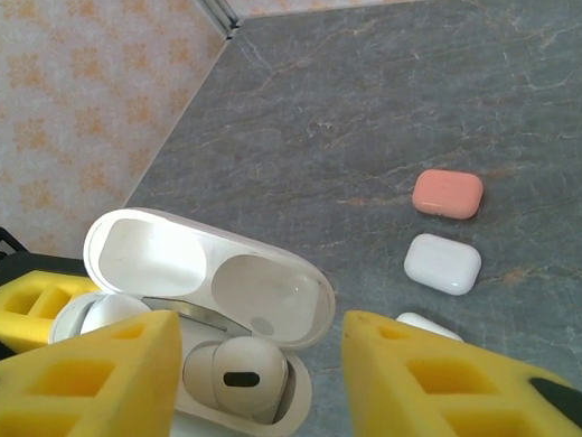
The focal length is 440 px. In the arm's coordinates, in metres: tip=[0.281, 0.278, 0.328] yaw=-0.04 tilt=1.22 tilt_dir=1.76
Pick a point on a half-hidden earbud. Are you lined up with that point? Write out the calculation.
Half-hidden earbud: at (237, 377)
Where the gripper would land, going straight down: (266, 333)
Error right in the picture ≈ -0.005 m
Error up in the picture ≈ -0.008 m
Picture right, in the arm's axes = (cos(yaw), sin(yaw)) = (cos(-0.04), sin(-0.04)) = (0.999, -0.040)
Picture up, in the arm's axes = (-sin(yaw), cos(yaw)) = (0.040, 0.999)
Move = error right × picture right + error up × picture up = -0.005 × (0.999, -0.040) + (-0.008) × (0.040, 0.999) = (-0.005, -0.008) m
Target = tip + move = (0.281, 0.278) + (-0.005, -0.008) = (0.276, 0.270) m
Distance to move = √((-0.005)² + (-0.008)²) = 0.009 m
Lined up (within 0.02 m)? 0.009 < 0.02, so yes
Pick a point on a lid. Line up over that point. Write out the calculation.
Lid: at (143, 252)
Where the gripper would land, going straight down: (266, 333)
Error right in the picture ≈ -0.023 m
Error up in the picture ≈ 0.018 m
Picture right, in the arm's axes = (cos(yaw), sin(yaw)) = (cos(-0.04), sin(-0.04)) = (0.999, -0.040)
Picture up, in the arm's axes = (-sin(yaw), cos(yaw)) = (0.040, 0.999)
Move = error right × picture right + error up × picture up = -0.023 × (0.999, -0.040) + 0.018 × (0.040, 0.999) = (-0.022, 0.019) m
Target = tip + move = (0.281, 0.278) + (-0.022, 0.019) = (0.259, 0.297) m
Distance to move = √((-0.022)² + 0.019²) = 0.029 m
Lined up to begin with (within 0.02 m)? 0.029 ≥ 0.02, so no
